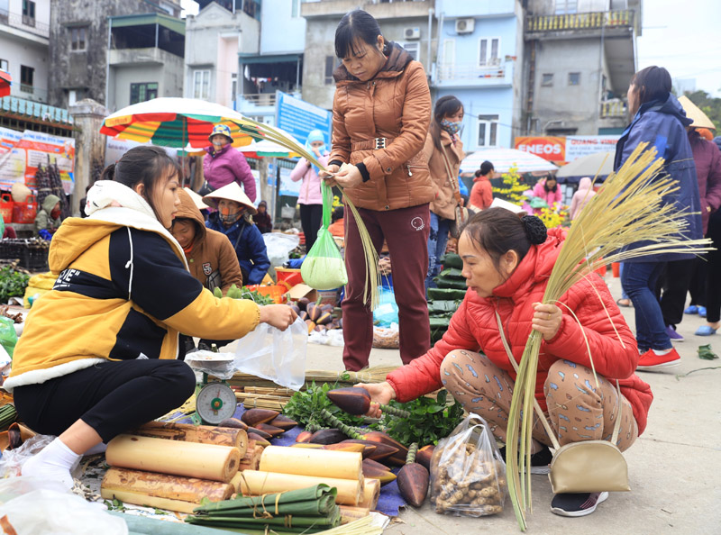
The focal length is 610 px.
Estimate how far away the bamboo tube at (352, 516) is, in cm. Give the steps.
Edges: (340, 515), (369, 511)
Actual size ≈ 9.0 cm
Apparent size = √((369 − 340)² + (515 − 511)²) = 29 px
Distance from the camera = focal length × actual size / apparent size = 610 × 9.0 / 29 = 189.3 cm
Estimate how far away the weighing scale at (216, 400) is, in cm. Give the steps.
Edges: (216, 380), (216, 425)
Actual size ≈ 18.4 cm
Apparent size = 425 − 380 = 45 px
Distance from the camera = focal length × actual size / apparent size = 610 × 18.4 / 45 = 249.4 cm
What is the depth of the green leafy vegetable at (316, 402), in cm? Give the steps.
Edges: (292, 419), (363, 417)
Actual size ≈ 31.6 cm
Apparent size = √((363 − 292)² + (419 − 417)²) = 71 px
Distance from the camera = focal length × actual size / apparent size = 610 × 31.6 / 71 = 271.5 cm
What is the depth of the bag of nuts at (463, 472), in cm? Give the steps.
Edges: (469, 413), (469, 516)
Actual size ≈ 34.0 cm
Apparent size = 516 − 413 = 103 px
Distance from the camera = focal length × actual size / apparent size = 610 × 34.0 / 103 = 201.4 cm
